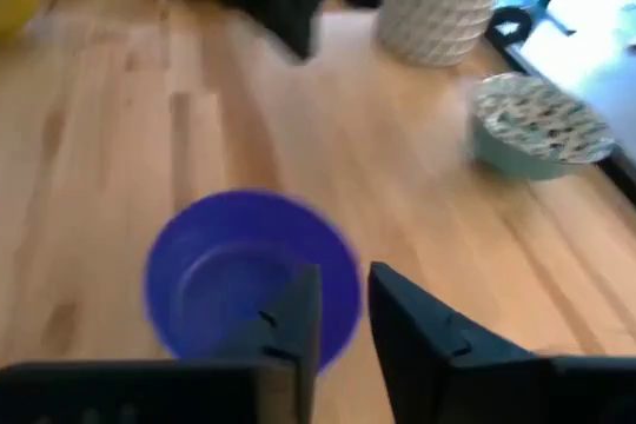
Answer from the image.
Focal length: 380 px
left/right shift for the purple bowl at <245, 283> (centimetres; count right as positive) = -5.4
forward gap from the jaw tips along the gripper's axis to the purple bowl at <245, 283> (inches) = 5.0
